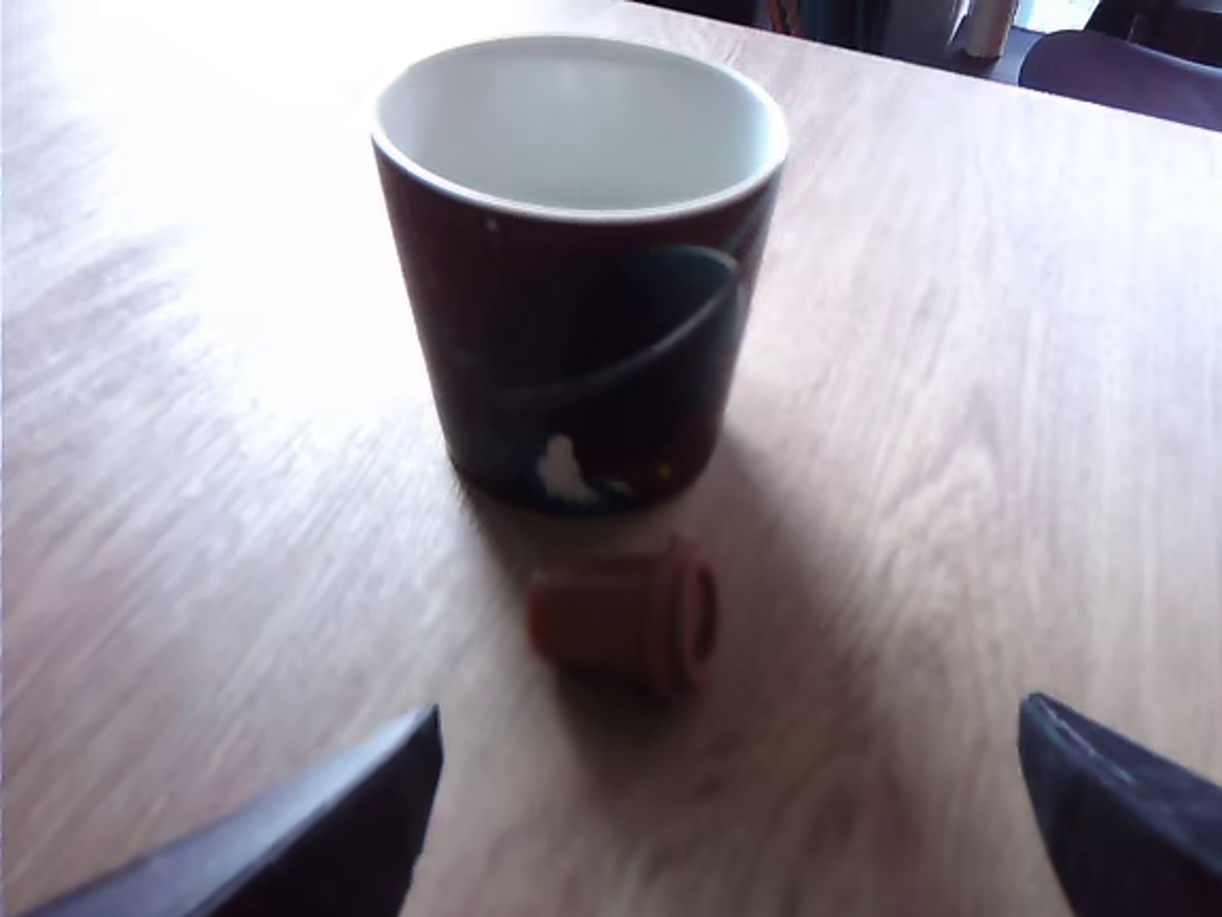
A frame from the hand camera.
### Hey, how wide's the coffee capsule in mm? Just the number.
36

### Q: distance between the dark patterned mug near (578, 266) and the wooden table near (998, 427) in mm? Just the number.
139

